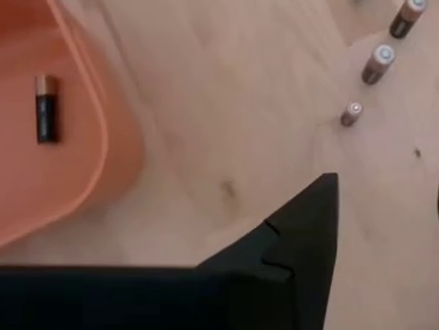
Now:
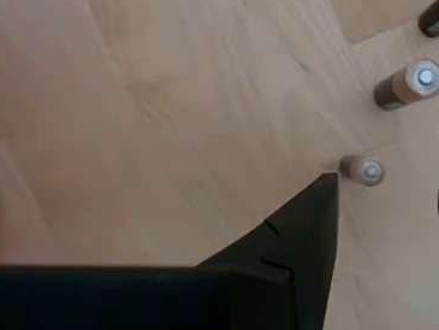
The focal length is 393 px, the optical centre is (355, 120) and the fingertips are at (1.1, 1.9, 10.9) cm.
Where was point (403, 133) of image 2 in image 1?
[381, 101]
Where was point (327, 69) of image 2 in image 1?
[331, 59]
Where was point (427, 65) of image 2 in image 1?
[386, 47]
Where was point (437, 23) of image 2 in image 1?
[398, 28]
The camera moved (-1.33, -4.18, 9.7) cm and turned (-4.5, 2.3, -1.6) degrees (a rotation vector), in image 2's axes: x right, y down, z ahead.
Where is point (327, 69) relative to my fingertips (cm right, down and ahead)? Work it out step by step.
Same point in image 1: (331, 59)
Lens distortion: small
Corrected for the turn = (331, 59) rotated by (4.5, -2.3, 1.6) degrees = (317, 26)
Shift in y = 26 - 69 = -43 px
Pixels from centre = 26 - 120 = -94 px
Depth = (focal length × move down - pixels from centre × move ahead) / shift = (393 × (-4.18) - (-94) × 9.7) / (-43) = (-1642.74 - (-911.8)) / (-43) = -730.94 / (-43) = 17.0 cm
Right of the camera = (x - centre x) × depth / focal length = (327 - 355) × 17.0 / 393 = -1.2 cm
Down from the camera = (y - centre y) × depth / focal length = (69 - 120) × 17.0 / 393 = -2.2 cm
From the fingertips = (right, down, depth) - fingertips = (-1.2, -2.2, 17.0) - (1.1, 1.9, 10.9) = (-2.3, -4.1, 6.1) cm
Between the fingers? no
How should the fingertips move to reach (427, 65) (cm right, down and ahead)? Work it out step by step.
Same point in image 1: (386, 47)
Lens distortion: small
Corrected for the turn = (386, 47) rotated by (4.5, -2.3, 1.6) degrees = (373, 15)
Shift in x = 373 - 427 = -54 px
Pixels from centre = 373 - 355 = 18 px
Depth = (focal length × move right - pixels from centre × move ahead) / shift = (393 × (-1.33) - 18 × 9.7) / (-54) = (-522.69 - 174.6) / (-54) = -697.29 / (-54) = 12.9 cm
Right of the camera = (x - centre x) × depth / focal length = (427 - 355) × 12.9 / 393 = 2.4 cm
Down from the camera = (y - centre y) × depth / focal length = (65 - 120) × 12.9 / 393 = -1.8 cm
From the fingertips = (right, down, depth) - fingertips = (2.4, -1.8, 12.9) - (1.1, 1.9, 10.9) = (1.3, -3.7, 2.0) cm
Between the fingers? no
